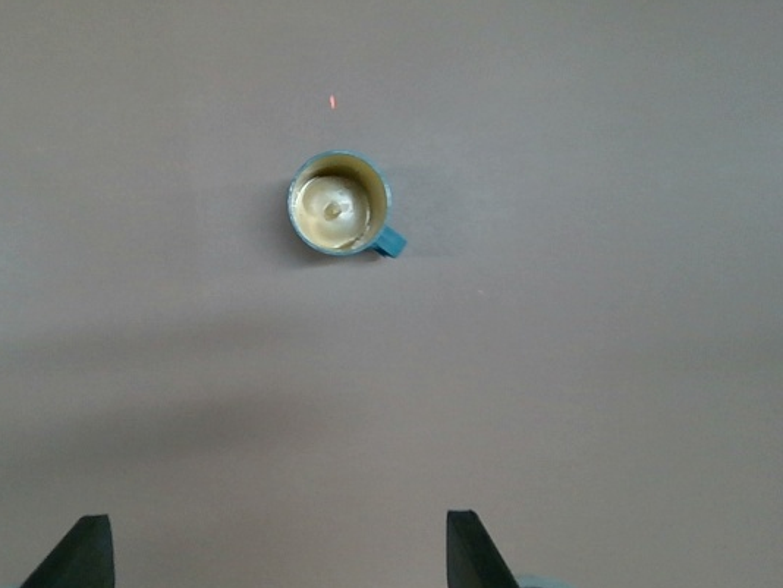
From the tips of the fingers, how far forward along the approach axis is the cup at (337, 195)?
0.396 m
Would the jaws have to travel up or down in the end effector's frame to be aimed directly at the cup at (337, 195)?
up
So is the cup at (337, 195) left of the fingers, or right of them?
right
